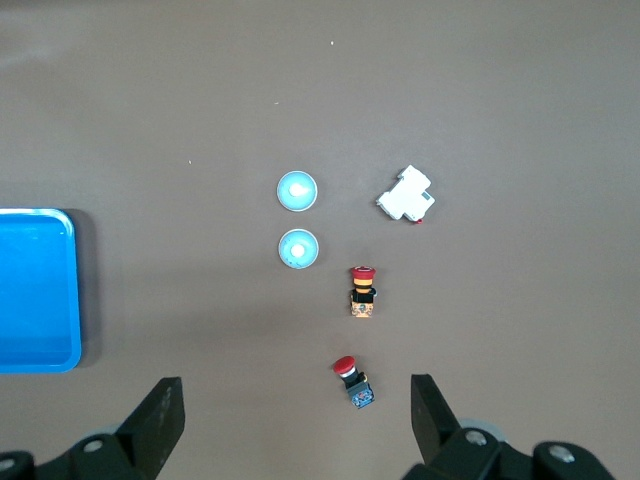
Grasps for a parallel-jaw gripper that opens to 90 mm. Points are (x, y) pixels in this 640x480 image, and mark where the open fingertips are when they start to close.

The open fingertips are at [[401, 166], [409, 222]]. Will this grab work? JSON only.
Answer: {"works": true}

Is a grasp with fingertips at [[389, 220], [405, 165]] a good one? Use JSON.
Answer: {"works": true}

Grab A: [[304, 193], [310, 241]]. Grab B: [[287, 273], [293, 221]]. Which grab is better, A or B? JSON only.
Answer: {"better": "B", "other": "finger_hits_object"}

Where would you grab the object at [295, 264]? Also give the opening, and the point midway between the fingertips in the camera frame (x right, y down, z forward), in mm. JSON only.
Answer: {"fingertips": [[277, 234], [320, 261]], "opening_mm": 81, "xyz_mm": [-38, 11, 620]}

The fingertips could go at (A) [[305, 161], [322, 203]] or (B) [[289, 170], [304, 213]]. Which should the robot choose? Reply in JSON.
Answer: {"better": "B", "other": "slips"}

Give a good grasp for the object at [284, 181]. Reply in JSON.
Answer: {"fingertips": [[281, 211], [313, 171]]}

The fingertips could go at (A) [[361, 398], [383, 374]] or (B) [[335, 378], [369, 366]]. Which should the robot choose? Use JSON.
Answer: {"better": "B", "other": "finger_hits_object"}

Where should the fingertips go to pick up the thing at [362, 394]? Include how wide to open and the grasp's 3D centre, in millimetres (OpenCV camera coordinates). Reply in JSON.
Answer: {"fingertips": [[339, 387], [370, 370]], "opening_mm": 57, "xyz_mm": [54, 228, 639]}

